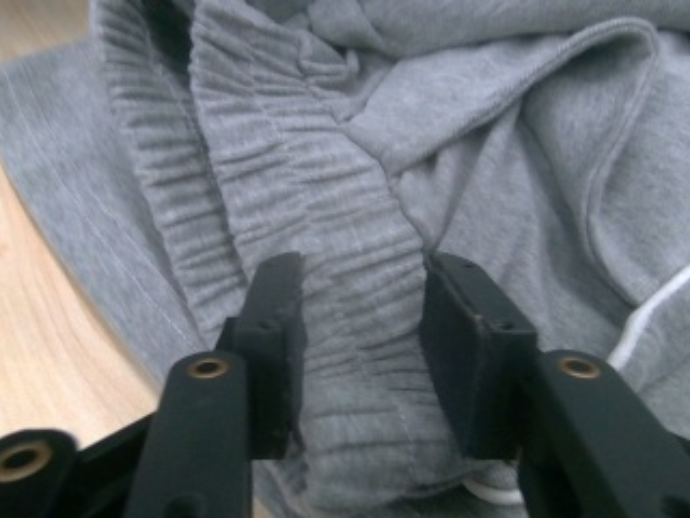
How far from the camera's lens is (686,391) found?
0.100 m

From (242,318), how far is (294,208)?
0.207ft

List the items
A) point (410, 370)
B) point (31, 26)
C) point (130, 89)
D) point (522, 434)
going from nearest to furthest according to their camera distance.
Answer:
point (522, 434), point (410, 370), point (130, 89), point (31, 26)

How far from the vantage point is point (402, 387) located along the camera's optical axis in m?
0.101

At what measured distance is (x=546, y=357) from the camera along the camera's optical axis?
7.2cm

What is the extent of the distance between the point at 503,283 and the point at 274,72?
11.1 cm

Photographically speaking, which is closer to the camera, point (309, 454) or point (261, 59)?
point (309, 454)

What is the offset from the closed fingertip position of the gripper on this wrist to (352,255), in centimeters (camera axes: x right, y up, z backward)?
(-0.1, 0.7, -0.9)

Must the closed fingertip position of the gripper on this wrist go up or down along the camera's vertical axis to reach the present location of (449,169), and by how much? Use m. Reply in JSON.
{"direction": "up", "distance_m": 0.034}

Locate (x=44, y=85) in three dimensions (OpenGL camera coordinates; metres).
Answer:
(-0.118, 0.068, -0.177)

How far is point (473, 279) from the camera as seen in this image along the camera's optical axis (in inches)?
3.55

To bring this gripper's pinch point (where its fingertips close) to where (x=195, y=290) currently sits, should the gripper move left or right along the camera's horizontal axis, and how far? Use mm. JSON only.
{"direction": "left", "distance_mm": 42}

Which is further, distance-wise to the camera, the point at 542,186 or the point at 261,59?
the point at 261,59

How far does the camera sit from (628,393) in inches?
2.51

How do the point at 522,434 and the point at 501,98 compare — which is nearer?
the point at 522,434

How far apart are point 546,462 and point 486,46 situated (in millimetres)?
149

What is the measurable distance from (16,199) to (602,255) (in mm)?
183

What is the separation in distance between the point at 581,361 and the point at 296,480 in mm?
56

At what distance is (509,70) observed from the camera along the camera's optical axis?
0.160 metres

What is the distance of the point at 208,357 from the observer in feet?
0.225

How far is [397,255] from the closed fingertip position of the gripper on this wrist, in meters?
0.017

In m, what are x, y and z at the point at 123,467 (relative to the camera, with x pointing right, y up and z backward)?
(-0.029, -0.028, -0.061)

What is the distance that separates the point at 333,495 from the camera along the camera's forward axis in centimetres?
8.8

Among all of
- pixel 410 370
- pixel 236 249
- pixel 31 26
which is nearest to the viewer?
pixel 410 370

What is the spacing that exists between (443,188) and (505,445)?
82 mm

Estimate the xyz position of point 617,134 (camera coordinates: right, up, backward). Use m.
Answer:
(0.071, 0.032, -0.125)

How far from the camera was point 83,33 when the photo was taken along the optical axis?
0.654 ft
